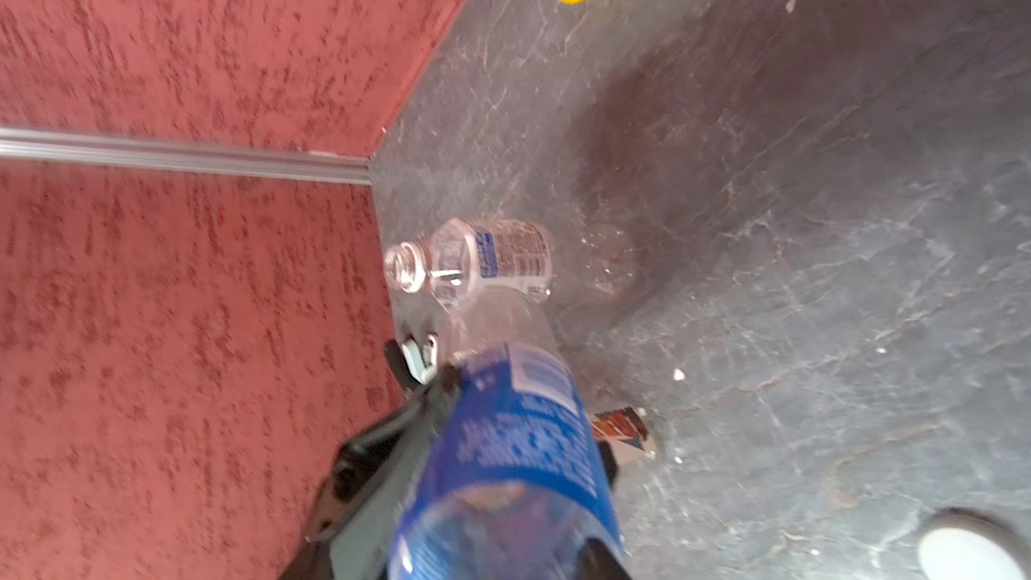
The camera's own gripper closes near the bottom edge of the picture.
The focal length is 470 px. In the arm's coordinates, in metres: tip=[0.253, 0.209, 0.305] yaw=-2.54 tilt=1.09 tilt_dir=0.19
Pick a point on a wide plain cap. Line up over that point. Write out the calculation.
Wide plain cap: pixel (973, 570)
Where the gripper would land: (483, 558)
Error right in the picture ≈ 0.011 m
Error up in the picture ≈ -0.086 m
Picture right, in the arm's axes = (cos(yaw), sin(yaw)) = (cos(-2.54), sin(-2.54)) = (-0.824, -0.566)
Picture up, in the arm's axes = (-sin(yaw), cos(yaw)) = (0.566, -0.824)
Move = error right · picture right + error up · picture up = 0.011 · (-0.824, -0.566) + (-0.086) · (0.566, -0.824) = (-0.058, 0.065) m
Target = tip + move = (0.253, 0.209) + (-0.058, 0.065) = (0.195, 0.274) m
Length of the move = √((-0.058)² + 0.065²) = 0.087 m
Lined up to begin with (within 0.02 m)? 0.087 ≥ 0.02, so no
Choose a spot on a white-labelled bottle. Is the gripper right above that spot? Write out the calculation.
White-labelled bottle: pixel (474, 261)
Where the gripper would land: (483, 558)
Error right in the picture ≈ -0.186 m
Error up in the picture ≈ 0.052 m
Picture right, in the arm's axes = (cos(yaw), sin(yaw)) = (cos(-2.54), sin(-2.54)) = (-0.824, -0.566)
Picture up, in the arm's axes = (-sin(yaw), cos(yaw)) = (0.566, -0.824)
Move = error right · picture right + error up · picture up = -0.186 · (-0.824, -0.566) + 0.052 · (0.566, -0.824) = (0.183, 0.062) m
Target = tip + move = (0.253, 0.209) + (0.183, 0.062) = (0.436, 0.271) m
Length of the move = √(0.183² + 0.062²) = 0.193 m
Lined up (within 0.02 m)? 0.193 ≥ 0.02, so no
